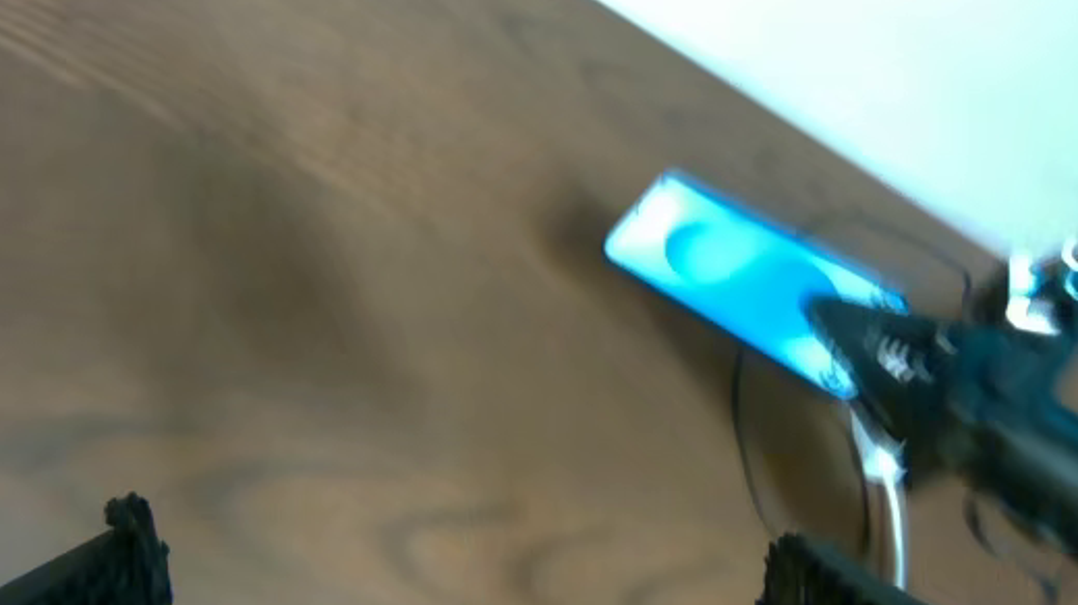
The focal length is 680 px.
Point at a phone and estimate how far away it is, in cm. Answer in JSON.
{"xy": [693, 243], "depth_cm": 39.3}
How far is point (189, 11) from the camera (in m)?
0.456
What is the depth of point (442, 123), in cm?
53.2
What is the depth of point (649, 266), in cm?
39.8
